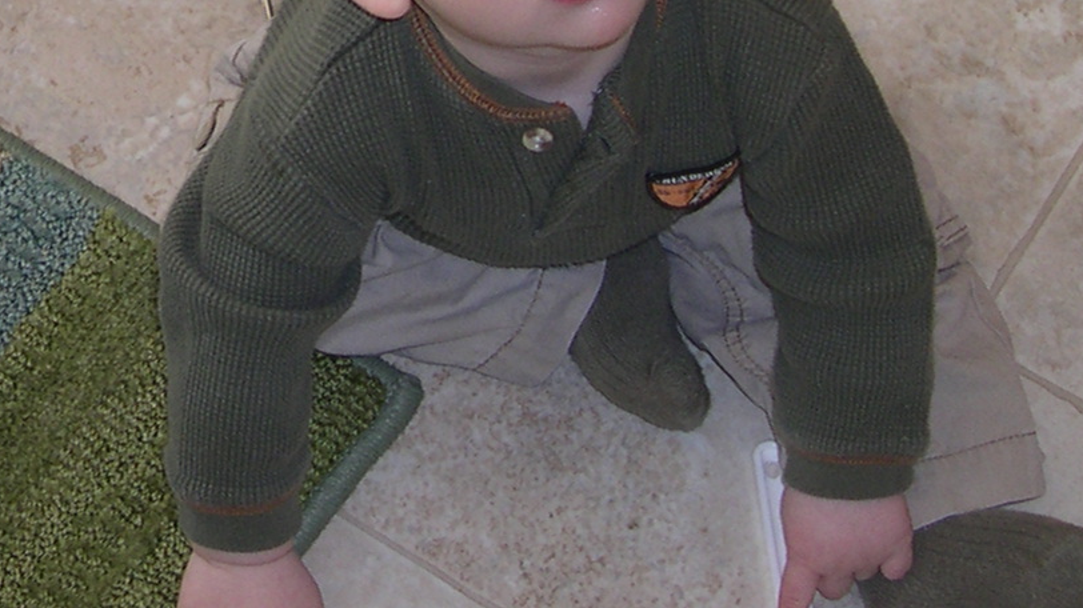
**Question:** Say the depth of the olive green shirt seen at [546, 207]. Reply in plain English.
**Answer:** The depth is 1.80 meters.

